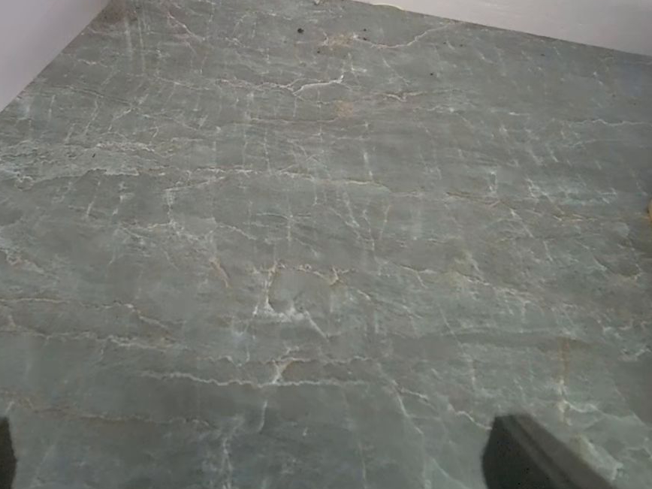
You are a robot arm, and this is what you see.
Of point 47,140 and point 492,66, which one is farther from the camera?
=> Point 492,66.
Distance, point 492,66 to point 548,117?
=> 61 mm.
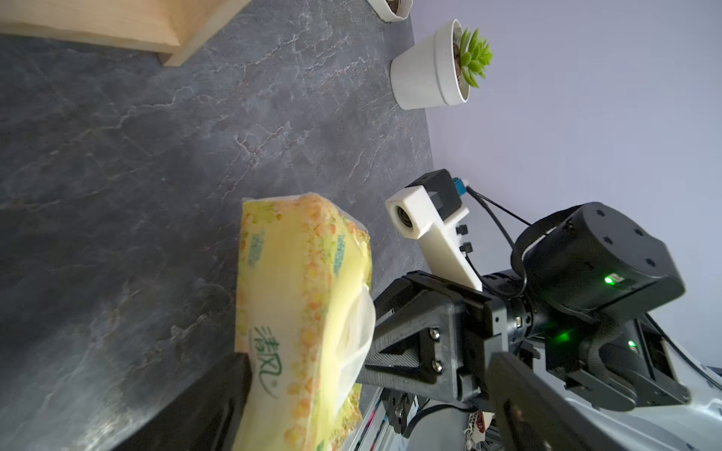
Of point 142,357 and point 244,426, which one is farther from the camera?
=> Point 142,357.
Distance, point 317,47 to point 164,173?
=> 171 mm.
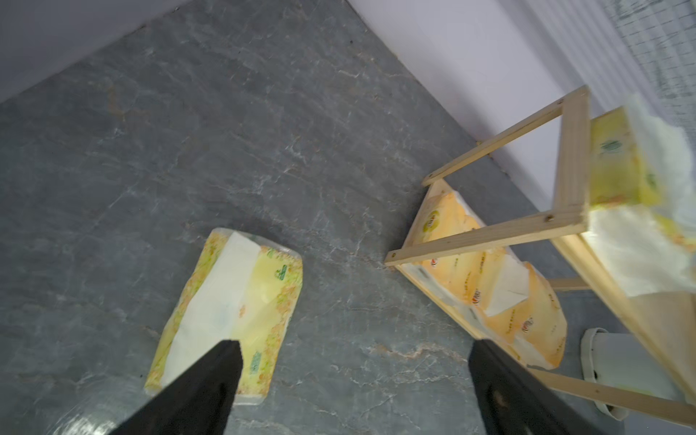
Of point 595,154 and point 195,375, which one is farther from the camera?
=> Point 595,154.
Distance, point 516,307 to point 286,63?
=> 483 mm.
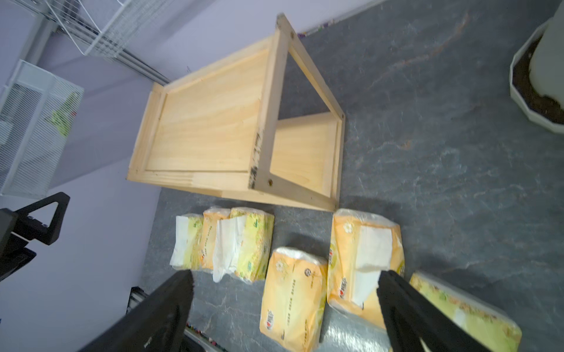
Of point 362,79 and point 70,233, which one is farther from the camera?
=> Point 70,233.
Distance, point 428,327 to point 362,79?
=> 410 mm.
